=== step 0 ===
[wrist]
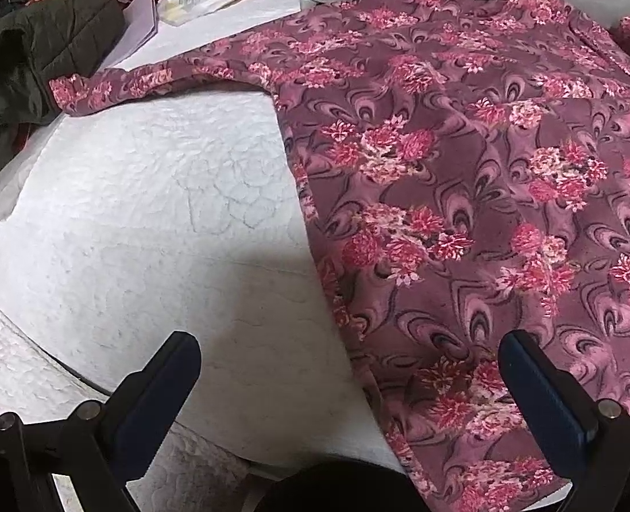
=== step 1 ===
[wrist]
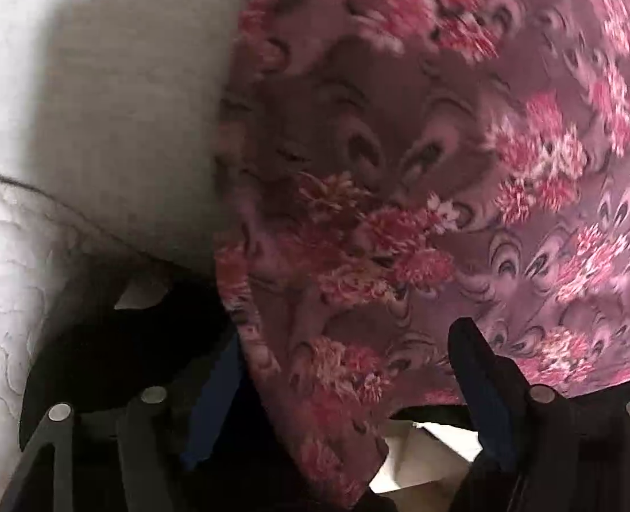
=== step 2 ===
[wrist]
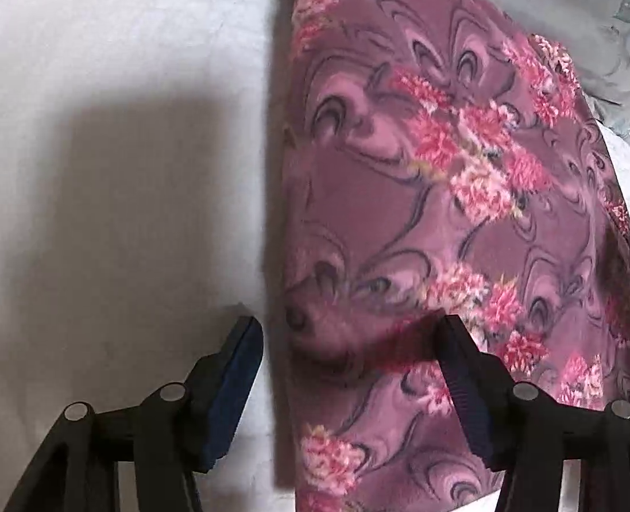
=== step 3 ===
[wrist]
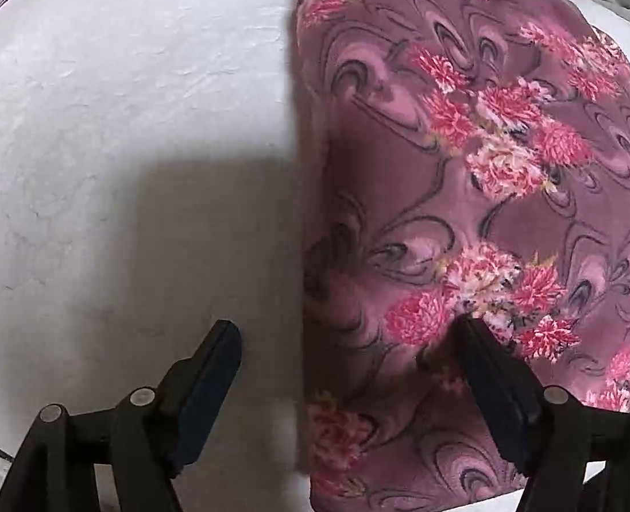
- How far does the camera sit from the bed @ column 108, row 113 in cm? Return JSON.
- {"value_cm": 15.3}
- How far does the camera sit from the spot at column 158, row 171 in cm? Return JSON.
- {"value_cm": 14.1}
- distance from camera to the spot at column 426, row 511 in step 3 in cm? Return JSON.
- {"value_cm": 9.1}
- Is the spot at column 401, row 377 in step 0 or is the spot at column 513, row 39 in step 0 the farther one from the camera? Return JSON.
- {"value": "spot at column 513, row 39 in step 0"}
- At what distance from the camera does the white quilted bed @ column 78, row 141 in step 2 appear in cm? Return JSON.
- {"value_cm": 11.6}
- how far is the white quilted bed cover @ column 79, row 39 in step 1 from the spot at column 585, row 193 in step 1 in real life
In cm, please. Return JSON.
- {"value_cm": 21.8}
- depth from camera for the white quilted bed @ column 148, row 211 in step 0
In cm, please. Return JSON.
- {"value_cm": 24.2}
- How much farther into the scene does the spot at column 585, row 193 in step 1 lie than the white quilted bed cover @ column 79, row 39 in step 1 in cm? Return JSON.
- {"value_cm": 6.1}
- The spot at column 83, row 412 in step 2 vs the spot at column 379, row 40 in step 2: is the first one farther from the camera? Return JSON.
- {"value": false}
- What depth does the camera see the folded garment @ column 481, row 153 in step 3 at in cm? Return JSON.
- {"value_cm": 10.5}
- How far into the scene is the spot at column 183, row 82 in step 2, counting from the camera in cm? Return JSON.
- {"value_cm": 14.0}
